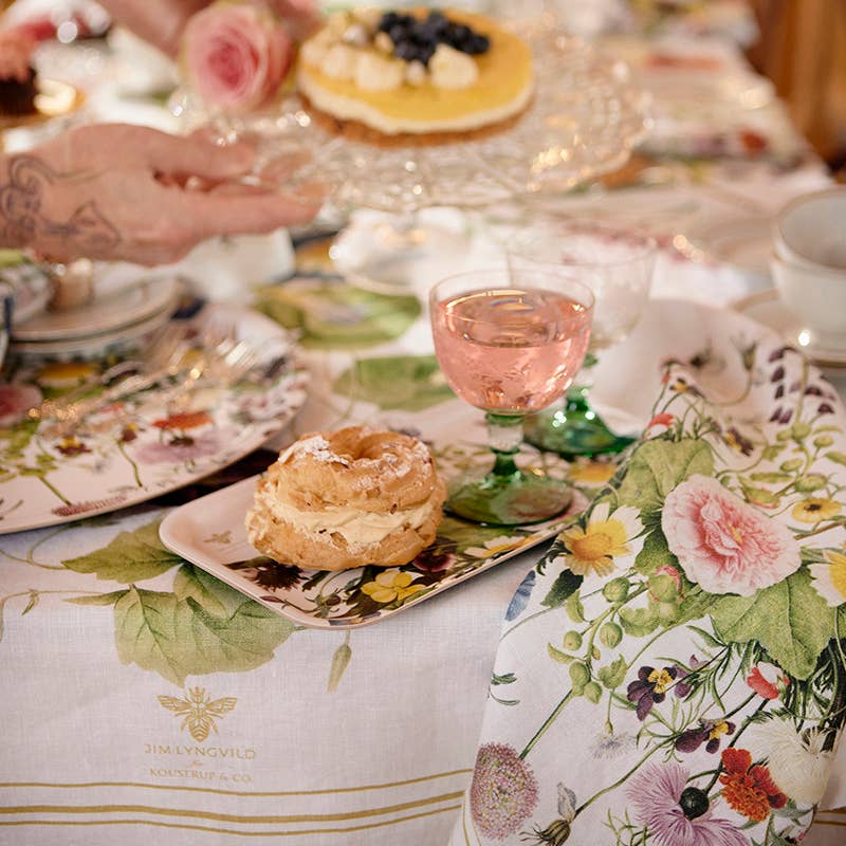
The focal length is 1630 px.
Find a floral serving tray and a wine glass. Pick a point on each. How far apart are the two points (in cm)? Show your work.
Floral serving tray: at (356, 586), depth ≈ 80.8 cm
Wine glass: at (510, 375), depth ≈ 83.9 cm
Offset in the image plane ≈ 13.0 cm
Depth offset = 83.9 - 80.8 = 3.1 cm
Total distance = sqrt(offset in the image plane^2 + depth offset^2) = sqrt(13.0^2 + 3.1^2) = 13.4 cm
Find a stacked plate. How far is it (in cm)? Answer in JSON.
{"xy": [97, 318], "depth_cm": 105.4}
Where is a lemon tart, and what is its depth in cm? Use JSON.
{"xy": [414, 74], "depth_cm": 116.3}
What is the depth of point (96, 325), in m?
1.04
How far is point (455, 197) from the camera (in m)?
1.04
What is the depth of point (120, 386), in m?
0.99
